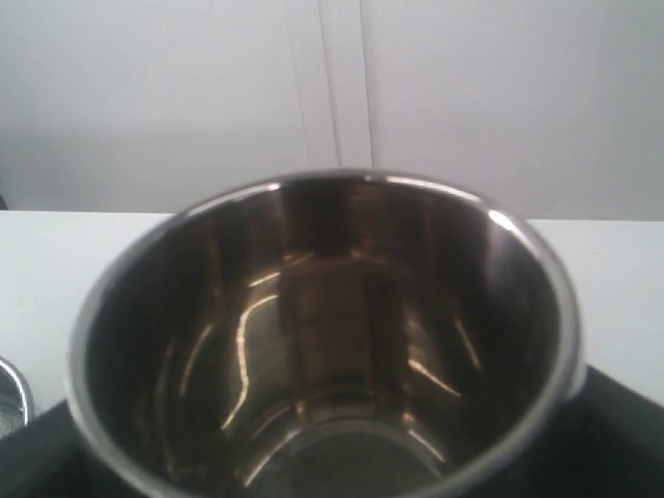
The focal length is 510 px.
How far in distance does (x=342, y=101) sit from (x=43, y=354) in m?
0.634

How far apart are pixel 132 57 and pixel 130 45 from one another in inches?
0.85

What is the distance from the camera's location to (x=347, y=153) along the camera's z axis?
3.059ft

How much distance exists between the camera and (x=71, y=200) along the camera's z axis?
45.11 inches

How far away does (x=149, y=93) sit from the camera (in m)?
0.969

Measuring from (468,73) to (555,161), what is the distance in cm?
20.8

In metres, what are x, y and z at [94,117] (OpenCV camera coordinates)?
(-0.467, -0.219, 1.023)

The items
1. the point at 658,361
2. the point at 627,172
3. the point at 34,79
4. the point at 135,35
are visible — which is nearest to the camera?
the point at 658,361

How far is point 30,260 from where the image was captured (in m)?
0.472

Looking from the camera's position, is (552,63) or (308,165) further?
(308,165)

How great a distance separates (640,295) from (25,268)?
0.511 m

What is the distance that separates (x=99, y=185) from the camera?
43.50 inches

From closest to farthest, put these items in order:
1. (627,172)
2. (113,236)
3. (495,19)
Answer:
(113,236), (495,19), (627,172)

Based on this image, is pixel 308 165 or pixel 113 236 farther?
pixel 308 165

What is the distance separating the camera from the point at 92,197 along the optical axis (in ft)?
3.700

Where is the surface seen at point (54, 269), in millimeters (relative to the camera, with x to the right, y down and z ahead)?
(-246, 37, 459)

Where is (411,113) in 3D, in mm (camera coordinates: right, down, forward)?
(136, -192, 860)

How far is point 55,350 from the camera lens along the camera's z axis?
376mm

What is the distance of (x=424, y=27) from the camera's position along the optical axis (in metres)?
0.781

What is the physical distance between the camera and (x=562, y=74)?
2.514ft

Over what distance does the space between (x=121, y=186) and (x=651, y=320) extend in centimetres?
100.2

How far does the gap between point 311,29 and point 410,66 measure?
0.169 metres

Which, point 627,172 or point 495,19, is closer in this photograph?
point 495,19
